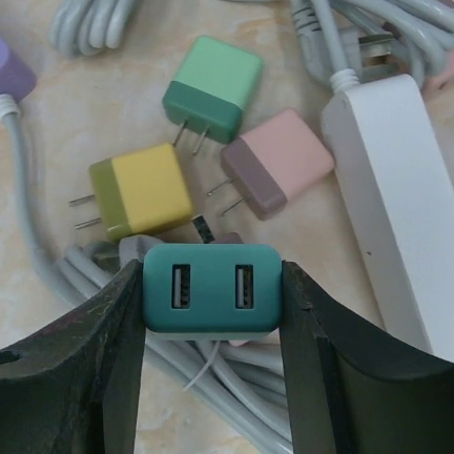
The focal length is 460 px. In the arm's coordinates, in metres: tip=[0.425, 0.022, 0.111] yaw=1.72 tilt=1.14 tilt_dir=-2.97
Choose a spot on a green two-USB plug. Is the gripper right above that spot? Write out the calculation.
Green two-USB plug: pixel (210, 283)
Spot straight below the gripper: (219, 267)
Gap right in the picture: about -0.001 m
Gap up in the picture: about -0.008 m
Picture right, in the arm's axes = (cos(yaw), sin(yaw)) = (cos(1.72), sin(1.72)) = (-0.149, 0.989)
Picture up, in the arm's axes = (-sin(yaw), cos(yaw)) = (-0.989, -0.149)
Move = gap right * picture right + gap up * picture up = -0.001 * (-0.149, 0.989) + (-0.008) * (-0.989, -0.149) = (0.008, 0.000) m
Target = tip + move = (0.425, 0.022) + (0.008, 0.000) = (0.433, 0.022) m
Distance to move = sqrt(0.008^2 + 0.000^2) = 0.008 m
Lined up (within 0.02 m)? 0.008 < 0.02, so yes
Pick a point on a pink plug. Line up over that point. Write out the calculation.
Pink plug: pixel (275, 159)
Spot straight below the gripper: (219, 267)
Gap right in the picture: about 0.024 m
Gap up in the picture: about 0.062 m
Picture right, in the arm's axes = (cos(yaw), sin(yaw)) = (cos(1.72), sin(1.72)) = (-0.149, 0.989)
Picture up, in the arm's axes = (-sin(yaw), cos(yaw)) = (-0.989, -0.149)
Move = gap right * picture right + gap up * picture up = 0.024 * (-0.149, 0.989) + 0.062 * (-0.989, -0.149) = (-0.065, 0.014) m
Target = tip + move = (0.425, 0.022) + (-0.065, 0.014) = (0.360, 0.036) m
Distance to move = sqrt((-0.065)^2 + 0.014^2) = 0.066 m
Already lined up (within 0.02 m)? 0.066 >= 0.02, so no
